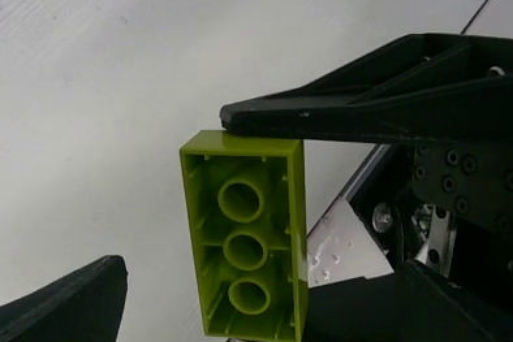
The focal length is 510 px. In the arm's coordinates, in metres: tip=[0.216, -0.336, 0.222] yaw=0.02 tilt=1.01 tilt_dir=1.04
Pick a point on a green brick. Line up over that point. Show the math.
Green brick: pixel (242, 182)
Where the gripper would land: (256, 268)
Offset right in the image ≈ -0.008 m
Offset up in the image ≈ 0.025 m
Image right, in the arm's axes = (cos(yaw), sin(yaw)) = (cos(0.02), sin(0.02)) = (1.000, 0.020)
Image up, in the arm's axes = (-sin(yaw), cos(yaw)) = (-0.020, 1.000)
Move = offset right * image right + offset up * image up = -0.008 * (1.000, 0.020) + 0.025 * (-0.020, 1.000) = (-0.009, 0.025) m
Goal = tip + move = (0.216, -0.336) + (-0.009, 0.025) = (0.207, -0.311) m
Distance to move = sqrt((-0.009)^2 + 0.025^2) = 0.027 m
Lined up to begin with (within 0.02 m)? 0.027 >= 0.02, so no
